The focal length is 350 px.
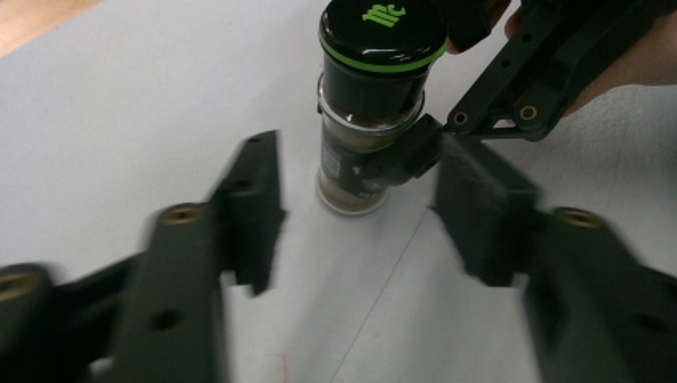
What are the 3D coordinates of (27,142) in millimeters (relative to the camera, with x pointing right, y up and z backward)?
(-185, 29, -204)

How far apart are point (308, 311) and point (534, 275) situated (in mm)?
115

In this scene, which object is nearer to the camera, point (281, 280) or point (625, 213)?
point (281, 280)

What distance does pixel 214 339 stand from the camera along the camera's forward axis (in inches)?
1.98

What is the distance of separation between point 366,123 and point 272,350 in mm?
110

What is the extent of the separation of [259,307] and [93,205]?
0.110 m

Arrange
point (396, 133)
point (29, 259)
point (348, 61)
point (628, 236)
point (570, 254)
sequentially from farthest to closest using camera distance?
point (628, 236)
point (29, 259)
point (396, 133)
point (348, 61)
point (570, 254)

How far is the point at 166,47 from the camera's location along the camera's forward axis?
0.251m

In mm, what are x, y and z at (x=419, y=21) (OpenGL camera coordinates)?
(25, 53, -108)

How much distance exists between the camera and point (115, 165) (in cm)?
20.1

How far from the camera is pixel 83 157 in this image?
20.2 centimetres

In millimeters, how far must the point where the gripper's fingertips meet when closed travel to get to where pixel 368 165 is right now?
41

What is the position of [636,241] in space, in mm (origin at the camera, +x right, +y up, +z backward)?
(171, -29, -197)

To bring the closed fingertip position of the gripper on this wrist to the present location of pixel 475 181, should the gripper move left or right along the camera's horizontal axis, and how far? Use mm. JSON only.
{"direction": "right", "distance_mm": 29}

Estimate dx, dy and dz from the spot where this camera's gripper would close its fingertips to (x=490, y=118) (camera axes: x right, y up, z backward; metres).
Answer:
(0.052, 0.023, -0.021)

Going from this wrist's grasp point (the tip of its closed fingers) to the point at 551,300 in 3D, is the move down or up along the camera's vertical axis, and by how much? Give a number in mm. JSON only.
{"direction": "down", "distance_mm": 26}

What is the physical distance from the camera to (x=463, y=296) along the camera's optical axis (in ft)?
0.578

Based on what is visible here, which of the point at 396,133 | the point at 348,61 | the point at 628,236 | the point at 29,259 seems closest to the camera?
the point at 348,61

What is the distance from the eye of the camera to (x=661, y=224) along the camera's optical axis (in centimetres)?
20.4

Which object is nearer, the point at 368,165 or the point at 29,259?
the point at 368,165

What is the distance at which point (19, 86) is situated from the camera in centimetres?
22.4

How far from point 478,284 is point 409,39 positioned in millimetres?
131

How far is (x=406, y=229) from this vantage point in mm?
192

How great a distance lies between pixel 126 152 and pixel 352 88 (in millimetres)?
160

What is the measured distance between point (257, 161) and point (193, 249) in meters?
0.032

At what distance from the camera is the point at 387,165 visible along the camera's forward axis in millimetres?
142

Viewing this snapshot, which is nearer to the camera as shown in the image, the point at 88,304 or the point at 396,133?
the point at 88,304
